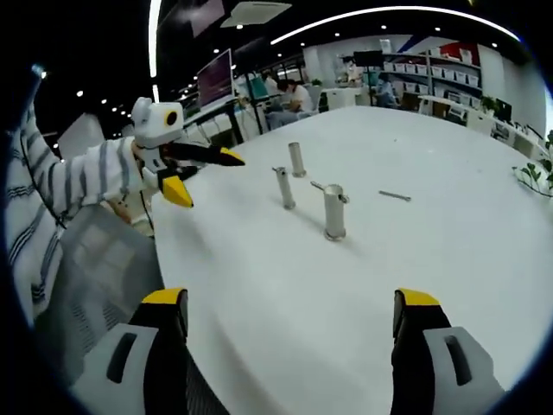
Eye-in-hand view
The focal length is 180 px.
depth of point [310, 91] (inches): 83.6
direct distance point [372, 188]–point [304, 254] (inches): 6.2
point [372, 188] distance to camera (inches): 10.4
